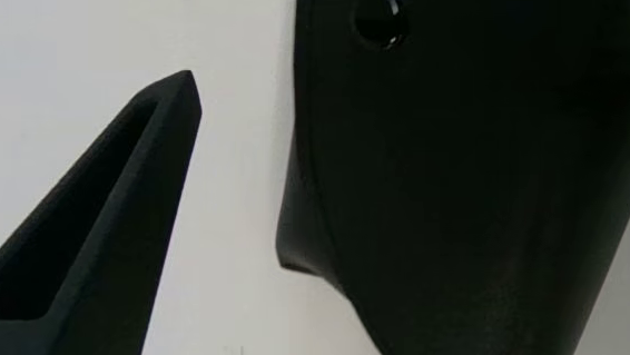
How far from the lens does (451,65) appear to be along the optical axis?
11.1 cm

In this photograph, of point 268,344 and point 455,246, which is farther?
point 268,344

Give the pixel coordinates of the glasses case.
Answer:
(513, 47)

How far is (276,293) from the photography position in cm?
20.3

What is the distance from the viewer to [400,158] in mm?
125

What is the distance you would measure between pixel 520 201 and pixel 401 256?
0.091ft

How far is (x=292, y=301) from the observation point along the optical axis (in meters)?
0.202

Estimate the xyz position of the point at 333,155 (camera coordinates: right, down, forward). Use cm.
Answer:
(0.4, -0.4, 13.2)

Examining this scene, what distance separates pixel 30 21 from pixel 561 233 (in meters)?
0.137

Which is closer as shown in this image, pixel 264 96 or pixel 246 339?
pixel 264 96

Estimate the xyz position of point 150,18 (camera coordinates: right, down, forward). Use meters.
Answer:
(-0.037, -0.037, 0.171)

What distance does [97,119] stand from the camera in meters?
0.193

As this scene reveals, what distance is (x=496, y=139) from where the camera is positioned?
0.113 metres

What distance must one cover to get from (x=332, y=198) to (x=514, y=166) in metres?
0.038

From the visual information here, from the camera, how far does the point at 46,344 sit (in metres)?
0.076

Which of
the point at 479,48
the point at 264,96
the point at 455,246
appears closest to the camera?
the point at 479,48

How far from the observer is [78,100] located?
19.1 centimetres
